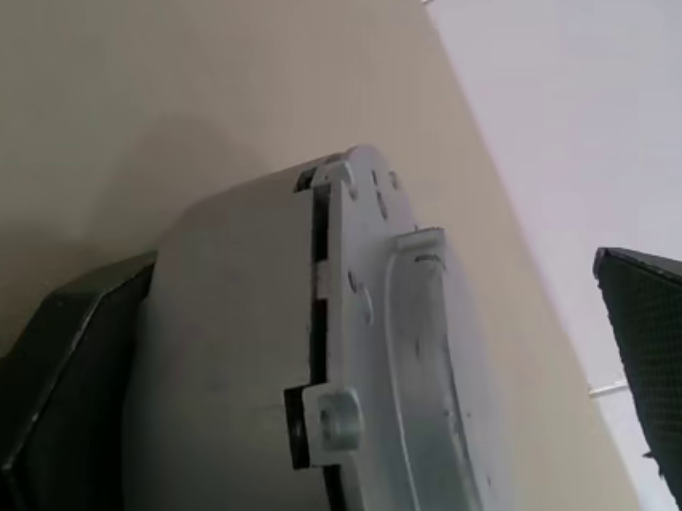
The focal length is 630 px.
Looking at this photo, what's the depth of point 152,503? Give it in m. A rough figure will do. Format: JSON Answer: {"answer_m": 0.08}
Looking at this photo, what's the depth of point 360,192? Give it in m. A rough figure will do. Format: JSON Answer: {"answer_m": 0.10}
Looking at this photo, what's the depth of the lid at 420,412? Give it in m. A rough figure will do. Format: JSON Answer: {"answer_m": 0.08}
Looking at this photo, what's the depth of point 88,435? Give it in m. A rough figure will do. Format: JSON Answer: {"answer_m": 0.07}
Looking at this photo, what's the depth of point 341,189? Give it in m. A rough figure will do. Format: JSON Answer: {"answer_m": 0.09}
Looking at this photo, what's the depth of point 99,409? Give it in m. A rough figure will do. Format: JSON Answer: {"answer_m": 0.07}
